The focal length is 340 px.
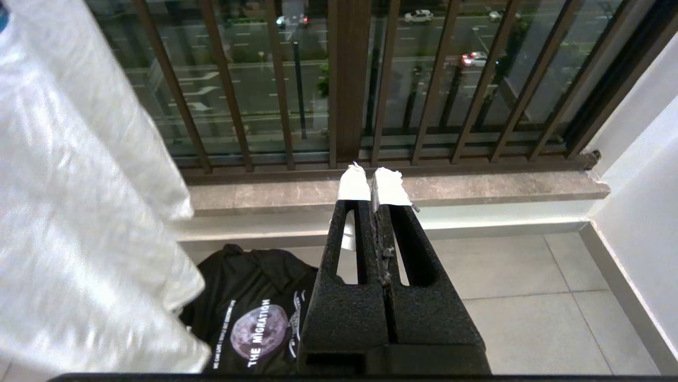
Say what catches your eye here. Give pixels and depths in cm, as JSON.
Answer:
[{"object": "floor tiles", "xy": [509, 270], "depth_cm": 116.3}]

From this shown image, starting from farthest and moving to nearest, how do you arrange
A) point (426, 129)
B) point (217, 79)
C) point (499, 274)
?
point (499, 274), point (426, 129), point (217, 79)

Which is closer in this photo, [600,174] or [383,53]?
[383,53]

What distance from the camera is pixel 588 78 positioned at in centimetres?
92.5

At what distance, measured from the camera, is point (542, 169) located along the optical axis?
107.0 cm

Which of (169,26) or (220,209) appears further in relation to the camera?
(220,209)

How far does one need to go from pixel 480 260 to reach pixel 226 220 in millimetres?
869

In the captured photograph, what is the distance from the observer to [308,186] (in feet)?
3.429

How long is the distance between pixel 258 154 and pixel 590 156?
3.348ft

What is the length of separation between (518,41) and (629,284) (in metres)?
0.835

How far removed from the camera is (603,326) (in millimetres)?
1053

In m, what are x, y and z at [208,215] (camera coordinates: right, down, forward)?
(-0.399, 0.067, 1.023)

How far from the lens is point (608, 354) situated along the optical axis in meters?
1.007

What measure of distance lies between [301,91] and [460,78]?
0.420 meters

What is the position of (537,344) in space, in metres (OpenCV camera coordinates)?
(0.586, 0.455, 1.019)

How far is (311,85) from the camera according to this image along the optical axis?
86.0 centimetres

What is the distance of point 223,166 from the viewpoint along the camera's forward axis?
101.7cm

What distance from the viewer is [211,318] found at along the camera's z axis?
761mm
